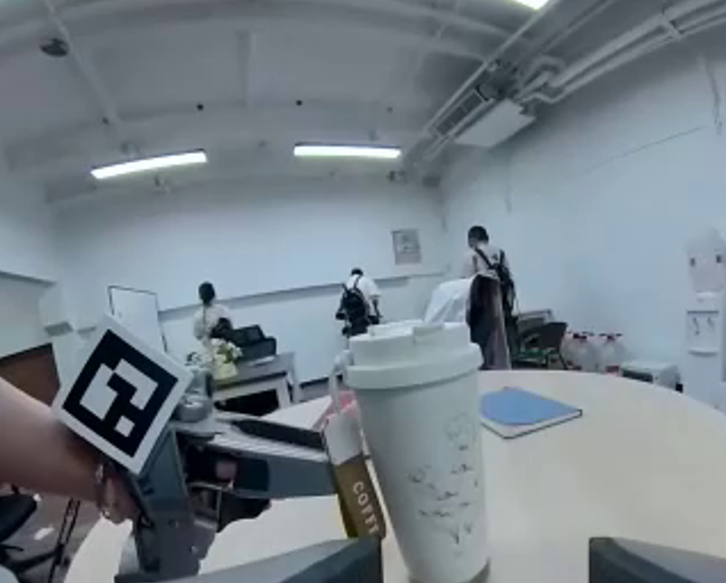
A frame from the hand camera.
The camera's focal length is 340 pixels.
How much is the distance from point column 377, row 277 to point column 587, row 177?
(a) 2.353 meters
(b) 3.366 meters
b
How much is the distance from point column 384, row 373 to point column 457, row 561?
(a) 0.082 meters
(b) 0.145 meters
b
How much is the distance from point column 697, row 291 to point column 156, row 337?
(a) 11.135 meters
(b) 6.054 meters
b
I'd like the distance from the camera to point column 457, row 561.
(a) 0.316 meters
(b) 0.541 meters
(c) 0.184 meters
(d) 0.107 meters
c
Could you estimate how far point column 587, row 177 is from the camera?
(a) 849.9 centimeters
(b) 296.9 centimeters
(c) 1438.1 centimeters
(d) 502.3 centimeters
b
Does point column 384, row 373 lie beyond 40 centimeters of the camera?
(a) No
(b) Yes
a
